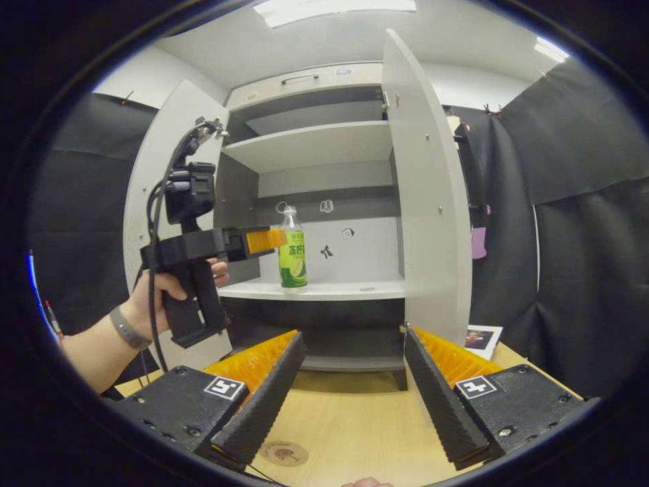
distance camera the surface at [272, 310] The camera is 818 mm from the surface at [272, 310].
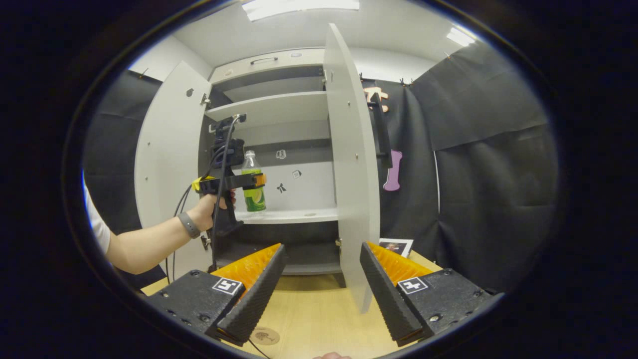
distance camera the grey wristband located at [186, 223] The camera is 224 mm from the grey wristband located at [186, 223].
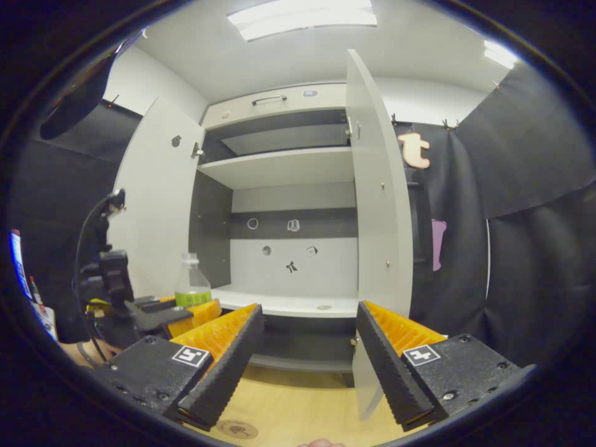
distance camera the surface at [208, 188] The camera is 643 mm from the surface at [208, 188].
